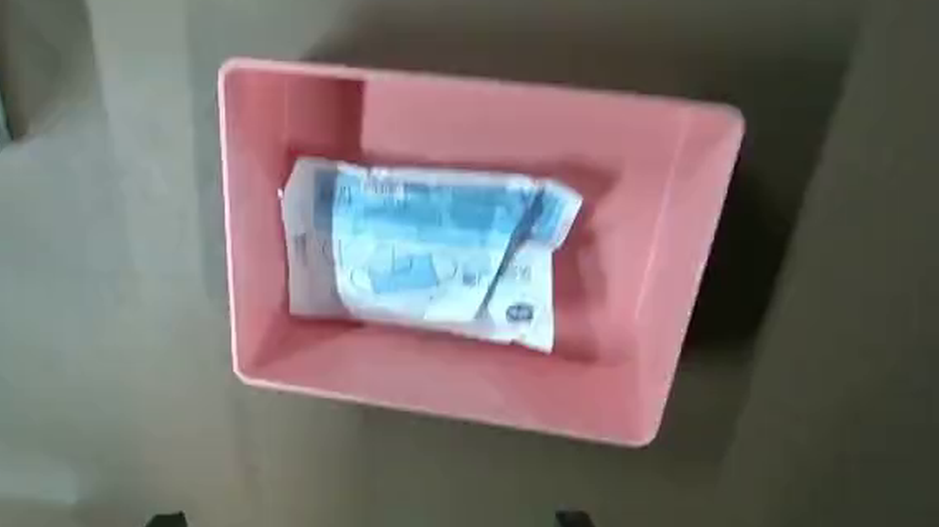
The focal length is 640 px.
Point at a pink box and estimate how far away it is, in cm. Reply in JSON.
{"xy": [650, 161], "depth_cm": 47.7}
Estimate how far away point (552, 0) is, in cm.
44.6
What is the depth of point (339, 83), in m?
0.494
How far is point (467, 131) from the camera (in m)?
0.494
